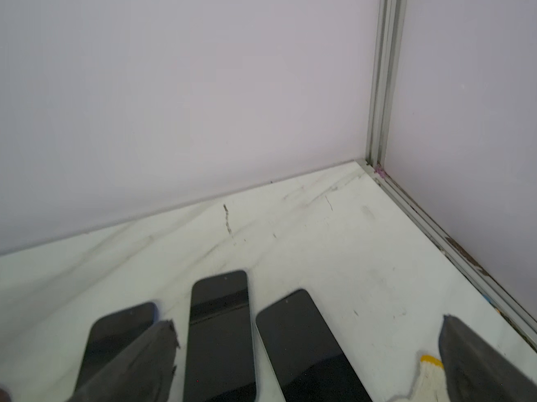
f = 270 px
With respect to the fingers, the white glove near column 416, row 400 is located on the right.
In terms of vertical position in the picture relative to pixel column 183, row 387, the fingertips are further up.
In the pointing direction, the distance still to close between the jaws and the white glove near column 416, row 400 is 7.9 cm.
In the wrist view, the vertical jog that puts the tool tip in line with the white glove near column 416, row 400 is 19.6 cm down.
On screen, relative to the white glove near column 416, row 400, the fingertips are higher.
